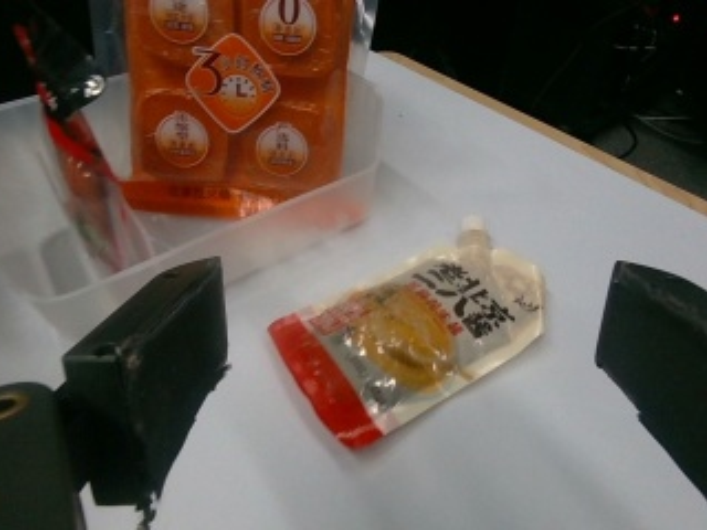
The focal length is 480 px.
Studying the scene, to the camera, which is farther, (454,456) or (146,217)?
(146,217)

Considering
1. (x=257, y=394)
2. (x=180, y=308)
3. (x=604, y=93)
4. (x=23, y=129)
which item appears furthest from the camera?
(x=604, y=93)

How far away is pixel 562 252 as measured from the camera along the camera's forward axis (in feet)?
1.084

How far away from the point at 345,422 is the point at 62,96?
0.621ft

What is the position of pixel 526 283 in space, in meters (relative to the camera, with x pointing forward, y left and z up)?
(0.290, -0.106, -0.012)

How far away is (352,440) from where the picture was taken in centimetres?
22.3

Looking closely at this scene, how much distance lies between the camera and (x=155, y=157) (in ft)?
1.096

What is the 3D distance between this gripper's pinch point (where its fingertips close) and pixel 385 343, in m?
0.146

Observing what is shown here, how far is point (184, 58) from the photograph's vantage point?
31.0cm

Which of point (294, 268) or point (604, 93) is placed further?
point (604, 93)

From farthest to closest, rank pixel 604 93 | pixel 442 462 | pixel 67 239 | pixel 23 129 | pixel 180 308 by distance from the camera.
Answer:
pixel 604 93, pixel 67 239, pixel 23 129, pixel 442 462, pixel 180 308

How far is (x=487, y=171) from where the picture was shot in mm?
405

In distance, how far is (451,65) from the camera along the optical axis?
1582 mm

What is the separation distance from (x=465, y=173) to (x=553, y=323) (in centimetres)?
16.5

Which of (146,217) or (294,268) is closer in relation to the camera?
(294,268)

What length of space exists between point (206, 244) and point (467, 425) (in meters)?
0.169

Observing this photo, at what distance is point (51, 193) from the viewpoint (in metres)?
0.336

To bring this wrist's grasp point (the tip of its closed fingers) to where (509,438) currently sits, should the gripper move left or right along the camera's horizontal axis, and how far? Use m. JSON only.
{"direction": "right", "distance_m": 0.066}

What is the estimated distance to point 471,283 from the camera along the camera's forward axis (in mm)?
295

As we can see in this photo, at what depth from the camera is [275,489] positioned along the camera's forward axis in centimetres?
21.9

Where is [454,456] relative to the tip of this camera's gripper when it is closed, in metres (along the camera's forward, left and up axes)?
(0.117, -0.037, -0.085)

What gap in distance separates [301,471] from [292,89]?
0.233m

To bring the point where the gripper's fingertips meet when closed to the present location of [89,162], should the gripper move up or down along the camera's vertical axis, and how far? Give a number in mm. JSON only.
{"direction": "up", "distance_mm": 58}

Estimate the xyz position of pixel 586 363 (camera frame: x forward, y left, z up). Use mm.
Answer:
(265, -130, -55)

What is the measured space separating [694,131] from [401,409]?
186.5 cm

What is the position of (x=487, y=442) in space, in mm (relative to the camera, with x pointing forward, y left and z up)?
(233, -66, -87)

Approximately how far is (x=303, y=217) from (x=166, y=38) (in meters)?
0.143
